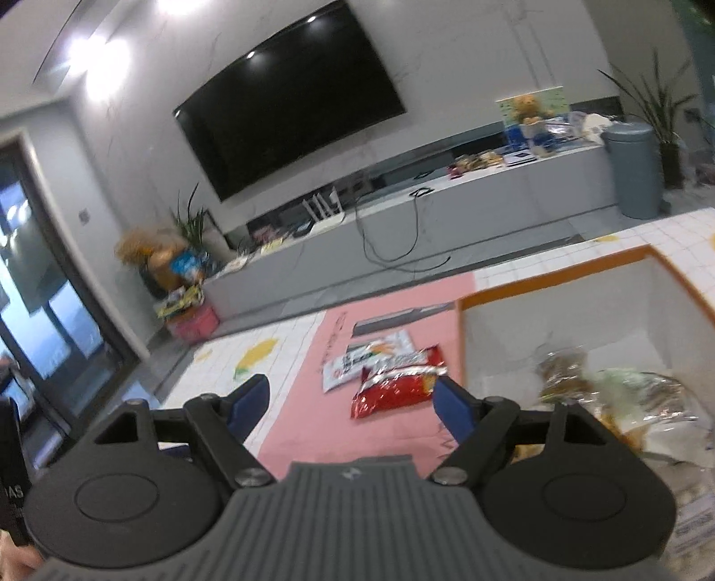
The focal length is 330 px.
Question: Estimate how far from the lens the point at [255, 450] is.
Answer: about 1.4 ft

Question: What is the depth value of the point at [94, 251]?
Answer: about 6.8 ft

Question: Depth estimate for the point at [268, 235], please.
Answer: about 6.7 ft

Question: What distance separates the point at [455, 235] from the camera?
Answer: about 5.0 ft

